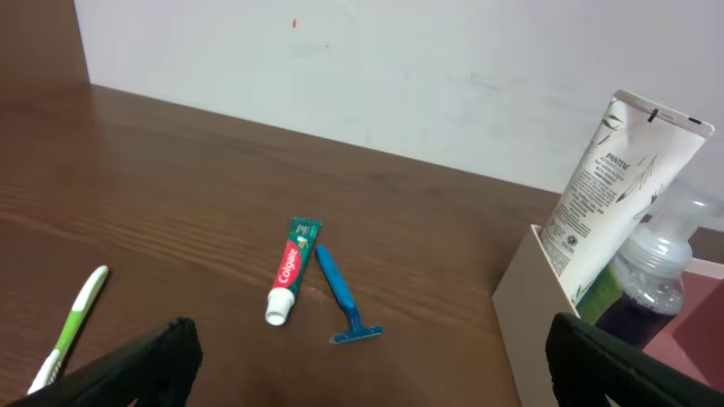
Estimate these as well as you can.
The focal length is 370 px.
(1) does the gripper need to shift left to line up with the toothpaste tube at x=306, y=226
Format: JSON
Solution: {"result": true}
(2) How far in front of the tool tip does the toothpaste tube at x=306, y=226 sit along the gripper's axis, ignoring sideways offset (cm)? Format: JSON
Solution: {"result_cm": 26.8}
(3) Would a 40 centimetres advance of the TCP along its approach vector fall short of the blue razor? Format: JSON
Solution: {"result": false}
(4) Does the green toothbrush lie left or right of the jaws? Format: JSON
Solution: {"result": "left"}
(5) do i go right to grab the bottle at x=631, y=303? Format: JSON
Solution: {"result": true}
